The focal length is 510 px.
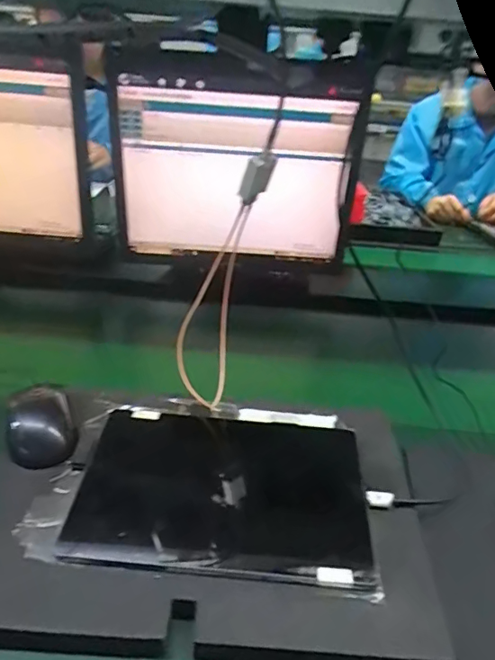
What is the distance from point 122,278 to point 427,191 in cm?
94.7

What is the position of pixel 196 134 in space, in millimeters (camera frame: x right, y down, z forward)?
(-72, -278, 724)

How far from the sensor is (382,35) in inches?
23.61

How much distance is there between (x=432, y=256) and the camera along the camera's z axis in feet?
3.418

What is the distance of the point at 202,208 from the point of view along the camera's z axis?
76.6 centimetres

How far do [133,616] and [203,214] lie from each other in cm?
55.8

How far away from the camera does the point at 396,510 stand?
0.457 meters

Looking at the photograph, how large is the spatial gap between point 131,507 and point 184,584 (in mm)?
487

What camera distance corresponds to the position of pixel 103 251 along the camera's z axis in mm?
855

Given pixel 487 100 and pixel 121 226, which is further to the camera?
pixel 487 100

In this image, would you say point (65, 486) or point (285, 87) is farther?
point (285, 87)

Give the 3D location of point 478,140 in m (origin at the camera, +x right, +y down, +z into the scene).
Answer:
(0.616, -0.506, 1.359)

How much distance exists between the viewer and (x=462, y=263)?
3.635 feet

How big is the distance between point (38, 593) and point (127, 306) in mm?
538

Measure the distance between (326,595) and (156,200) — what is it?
57.1 cm

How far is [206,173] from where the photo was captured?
0.741 m

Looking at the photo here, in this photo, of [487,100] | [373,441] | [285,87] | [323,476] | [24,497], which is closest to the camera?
[24,497]

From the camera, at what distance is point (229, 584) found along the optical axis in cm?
38.9

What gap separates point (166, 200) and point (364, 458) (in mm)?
468

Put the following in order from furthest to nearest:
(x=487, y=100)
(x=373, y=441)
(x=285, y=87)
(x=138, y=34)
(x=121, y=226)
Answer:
(x=487, y=100) > (x=121, y=226) > (x=285, y=87) > (x=138, y=34) > (x=373, y=441)

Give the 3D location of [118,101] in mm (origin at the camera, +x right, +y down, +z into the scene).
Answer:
(-178, -316, 702)

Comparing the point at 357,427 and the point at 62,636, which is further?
the point at 357,427

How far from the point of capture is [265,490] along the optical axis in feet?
2.932
